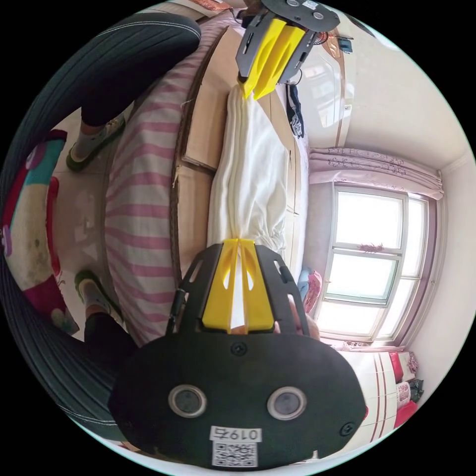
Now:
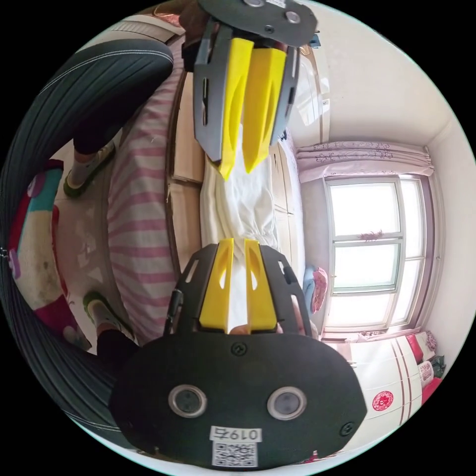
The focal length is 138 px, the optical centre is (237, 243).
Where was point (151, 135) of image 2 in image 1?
[165, 108]
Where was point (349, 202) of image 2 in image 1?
[355, 210]
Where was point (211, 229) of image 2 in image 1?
[220, 224]
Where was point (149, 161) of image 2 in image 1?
[159, 138]
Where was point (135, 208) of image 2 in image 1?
[135, 189]
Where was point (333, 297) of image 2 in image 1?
[324, 302]
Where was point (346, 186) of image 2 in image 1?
[354, 195]
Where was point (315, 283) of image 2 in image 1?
[309, 286]
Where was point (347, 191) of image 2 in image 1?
[355, 199]
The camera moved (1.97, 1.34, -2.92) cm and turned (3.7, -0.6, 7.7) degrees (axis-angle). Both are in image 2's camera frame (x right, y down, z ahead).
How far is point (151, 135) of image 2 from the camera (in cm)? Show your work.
In image 1: (165, 108)
Lens distortion: too large to triangulate
Depth by eye: about 19.7 cm
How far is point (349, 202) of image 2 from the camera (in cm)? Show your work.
In image 1: (355, 210)
Lens distortion: too large to triangulate
Depth by eye: about 273.0 cm
